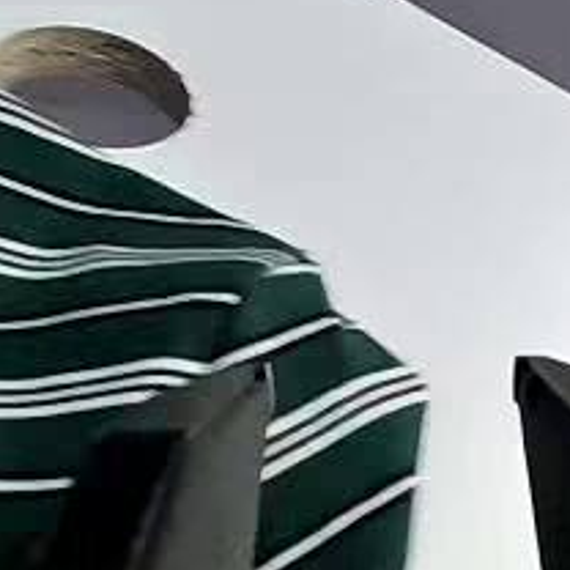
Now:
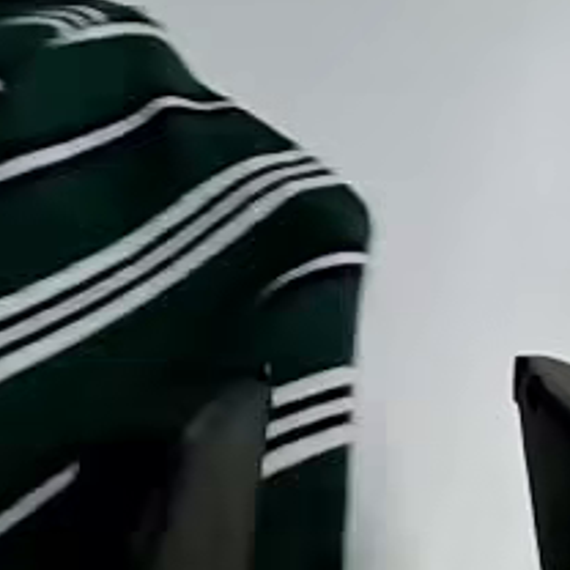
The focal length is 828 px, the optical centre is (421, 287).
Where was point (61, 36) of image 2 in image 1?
moved
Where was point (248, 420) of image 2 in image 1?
on the gripper
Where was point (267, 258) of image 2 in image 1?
moved
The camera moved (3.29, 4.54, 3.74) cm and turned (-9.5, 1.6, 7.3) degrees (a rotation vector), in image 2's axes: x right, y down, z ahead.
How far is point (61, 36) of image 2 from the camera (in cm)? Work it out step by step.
Match in image 1: it moved, so can't triangulate
Depth by eye: about 16.3 cm
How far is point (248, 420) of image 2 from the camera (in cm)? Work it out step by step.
Match in image 1: it moves with the camera, so can't triangulate
Depth by eye: about 9.1 cm
